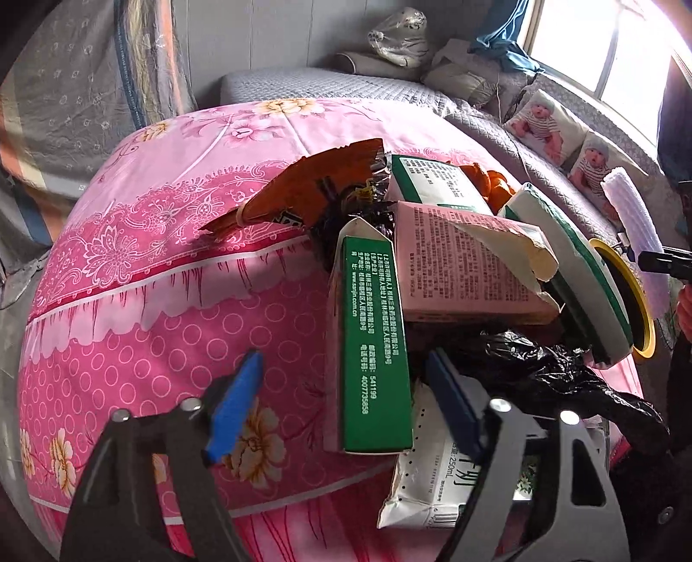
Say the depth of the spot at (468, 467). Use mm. 101 mm
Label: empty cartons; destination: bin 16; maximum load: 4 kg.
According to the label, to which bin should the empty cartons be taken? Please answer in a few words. Bin 16
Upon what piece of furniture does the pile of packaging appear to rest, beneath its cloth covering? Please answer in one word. Table
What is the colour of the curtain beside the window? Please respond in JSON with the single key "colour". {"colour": "blue"}
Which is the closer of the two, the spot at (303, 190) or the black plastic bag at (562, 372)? the black plastic bag
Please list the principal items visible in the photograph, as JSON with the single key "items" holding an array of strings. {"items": ["green and white box", "pink box with printed text", "black plastic bag", "crumpled white carton", "orange-brown wrapper", "roll of yellow tape", "patterned cloth", "sofa", "cushions", "curtain", "window", "gripper"]}
